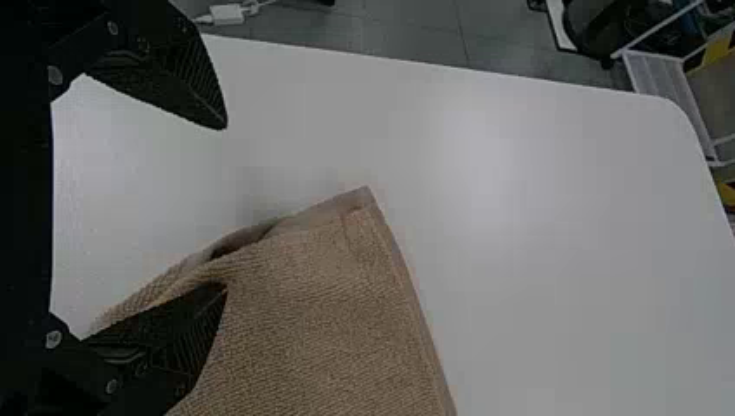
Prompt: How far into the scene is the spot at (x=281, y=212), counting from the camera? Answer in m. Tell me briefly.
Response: 0.235 m.

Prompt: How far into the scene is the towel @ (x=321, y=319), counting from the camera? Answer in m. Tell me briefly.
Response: 0.217 m.

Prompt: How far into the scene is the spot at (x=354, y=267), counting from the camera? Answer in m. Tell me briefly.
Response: 0.231 m.

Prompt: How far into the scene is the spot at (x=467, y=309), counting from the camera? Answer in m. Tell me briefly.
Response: 0.254 m.

